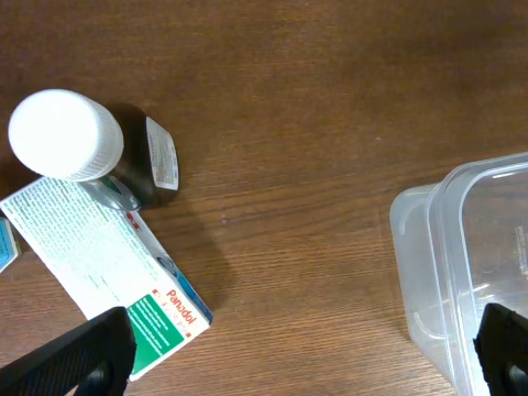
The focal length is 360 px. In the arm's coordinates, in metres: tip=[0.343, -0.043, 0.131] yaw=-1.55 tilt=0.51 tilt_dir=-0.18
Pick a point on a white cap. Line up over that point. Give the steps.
White cap: at (67, 142)
Going straight down, the gripper lands at: (283, 259)
Error right in the image ≈ -0.077 m
Error up in the image ≈ 0.053 m
Image right, in the arm's axes = (cos(yaw), sin(yaw)) = (cos(-1.55), sin(-1.55)) = (0.021, -1.000)
Image up, in the arm's axes = (-sin(yaw), cos(yaw)) = (1.000, 0.021)
Move = error right · image right + error up · image up = -0.077 · (0.021, -1.000) + 0.053 · (1.000, 0.021) = (0.051, 0.078) m
Goal = tip + move = (0.343, -0.043) + (0.051, 0.078) = (0.394, 0.035) m
Length of the move = √(0.051² + 0.078²) = 0.093 m
Lined up already (within 0.02 m)? 0.093 ≥ 0.02, so no
